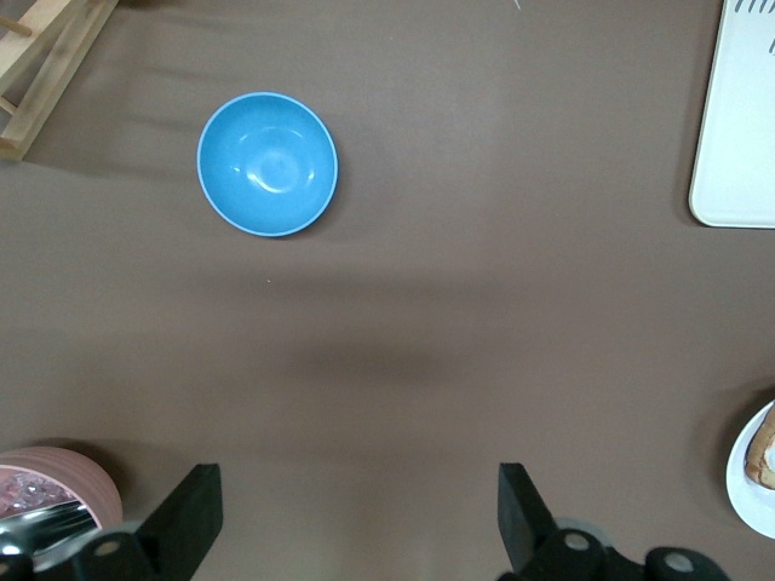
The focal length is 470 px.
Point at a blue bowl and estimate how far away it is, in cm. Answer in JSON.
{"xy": [268, 164], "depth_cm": 49.2}
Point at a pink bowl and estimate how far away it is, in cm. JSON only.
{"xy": [61, 478], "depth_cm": 48.6}
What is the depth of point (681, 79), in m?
0.492
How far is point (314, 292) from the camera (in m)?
0.533
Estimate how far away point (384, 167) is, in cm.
50.4
